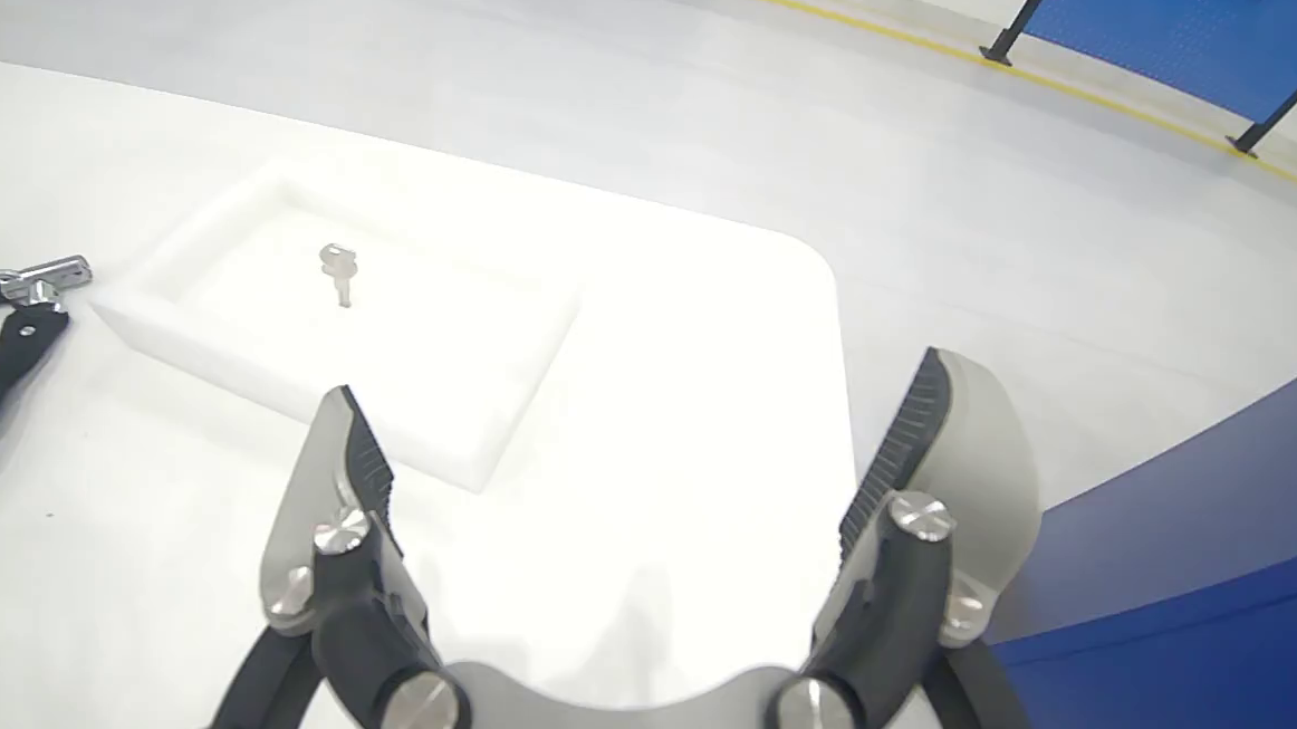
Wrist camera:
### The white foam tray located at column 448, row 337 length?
About 25.7 cm, I think.

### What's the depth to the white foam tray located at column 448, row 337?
It's roughly 35.2 cm from the lens.

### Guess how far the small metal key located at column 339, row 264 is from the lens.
I'd say 34.5 cm.

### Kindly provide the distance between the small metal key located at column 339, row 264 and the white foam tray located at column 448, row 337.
approx 8.6 cm

